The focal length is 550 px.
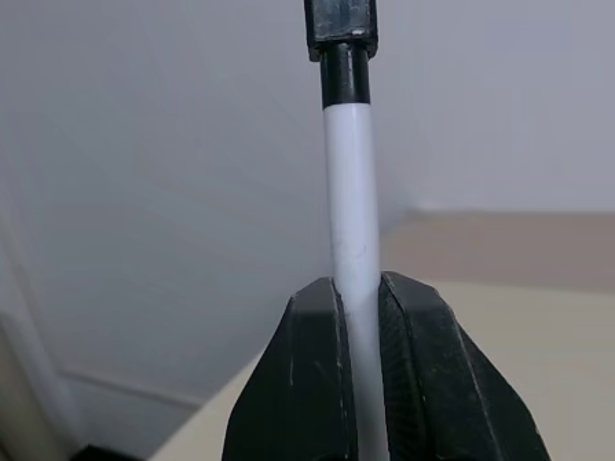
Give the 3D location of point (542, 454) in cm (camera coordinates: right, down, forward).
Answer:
(2.6, 2.5, 6.0)

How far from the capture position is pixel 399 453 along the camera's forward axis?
0.069 metres

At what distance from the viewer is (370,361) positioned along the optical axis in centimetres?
9.2

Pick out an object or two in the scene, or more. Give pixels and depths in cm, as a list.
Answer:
- white marker [348,187]: 9.7 cm

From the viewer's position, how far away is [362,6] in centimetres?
9.9

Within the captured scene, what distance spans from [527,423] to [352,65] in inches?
2.61

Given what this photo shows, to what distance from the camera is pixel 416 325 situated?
75 mm

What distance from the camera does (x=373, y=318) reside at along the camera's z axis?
9.4cm

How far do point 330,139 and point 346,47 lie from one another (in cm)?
1.7

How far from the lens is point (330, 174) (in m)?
0.100

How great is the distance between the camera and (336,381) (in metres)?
0.066

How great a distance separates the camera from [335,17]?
9.9 cm

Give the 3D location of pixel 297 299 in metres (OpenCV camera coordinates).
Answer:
(-0.002, 0.011, 0.090)

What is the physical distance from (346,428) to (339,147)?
0.174ft
